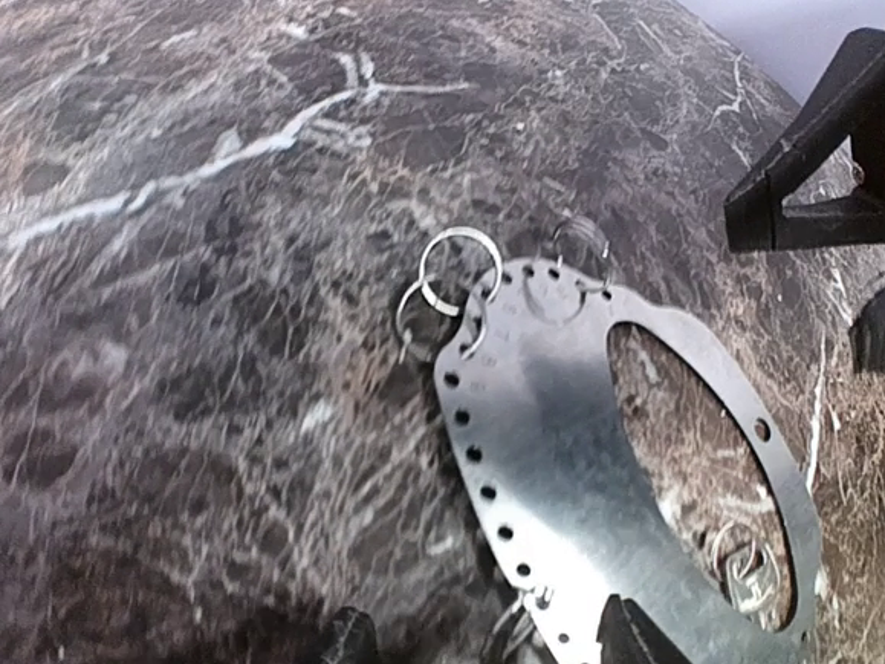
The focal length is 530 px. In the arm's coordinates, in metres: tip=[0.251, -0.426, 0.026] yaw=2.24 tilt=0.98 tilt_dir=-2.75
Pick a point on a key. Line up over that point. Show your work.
Key: pixel (746, 569)
Spot straight below the gripper: (463, 628)
Offset right in the picture ~ 0.091 m
Offset up in the picture ~ 0.010 m
Picture right, in the arm's axes = (cos(yaw), sin(yaw)) = (cos(2.24), sin(2.24)) = (-0.620, 0.784)
Picture up, in the arm's axes = (-sin(yaw), cos(yaw)) = (-0.784, -0.620)
Move = offset right * picture right + offset up * picture up = 0.091 * (-0.620, 0.784) + 0.010 * (-0.784, -0.620) = (-0.064, 0.065) m
Target = tip + move = (0.251, -0.426) + (-0.064, 0.065) = (0.187, -0.361) m
Distance to move = sqrt((-0.064)**2 + 0.065**2) = 0.091 m
Lined up before moving (within 0.02 m)? 0.091 >= 0.02, so no
